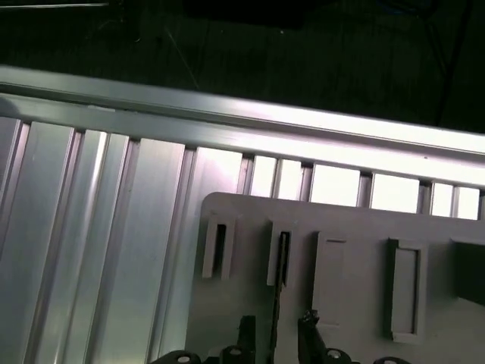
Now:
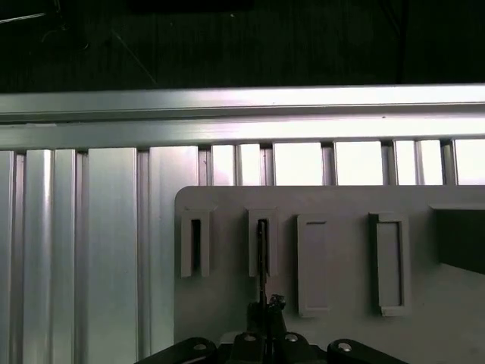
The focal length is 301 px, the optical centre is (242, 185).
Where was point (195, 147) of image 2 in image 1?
[240, 154]
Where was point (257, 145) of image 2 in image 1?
[298, 162]
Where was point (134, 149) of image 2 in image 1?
[183, 145]
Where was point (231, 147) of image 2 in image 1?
[274, 160]
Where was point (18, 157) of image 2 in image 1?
[77, 134]
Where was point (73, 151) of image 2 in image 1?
[126, 137]
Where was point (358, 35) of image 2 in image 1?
[402, 70]
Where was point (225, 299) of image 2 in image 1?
[242, 303]
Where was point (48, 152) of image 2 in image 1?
[105, 134]
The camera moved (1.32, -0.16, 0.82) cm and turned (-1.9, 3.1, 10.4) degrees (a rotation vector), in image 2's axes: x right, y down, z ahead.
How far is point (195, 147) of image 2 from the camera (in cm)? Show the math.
Same point in image 1: (240, 154)
Lens distortion: small
Corrected for the turn = (240, 154) rotated by (1.9, -3.1, -10.4) degrees = (217, 146)
Shift in x = 217 − 195 = 22 px
Pixels from centre = 217 − 242 = -25 px
Depth = (focal length × move right − pixels from centre × move ahead) / shift = (301 × 1.32 − (-25) × 0.82) / 22 = (397.32 − (-20.5)) / 22 = 417.82 / 22 = 19.0 cm
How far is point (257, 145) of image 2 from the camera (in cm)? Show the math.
Same point in image 1: (298, 162)
Lens distortion: small
Corrected for the turn = (298, 162) rotated by (1.9, -3.1, -10.4) degrees = (276, 144)
Shift in x = 276 − 257 = 19 px
Pixels from centre = 276 − 242 = 34 px
Depth = (focal length × move right − pixels from centre × move ahead) / shift = (301 × 1.32 − 34 × 0.82) / 19 = (397.32 − 27.88) / 19 = 369.44 / 19 = 19.4 cm
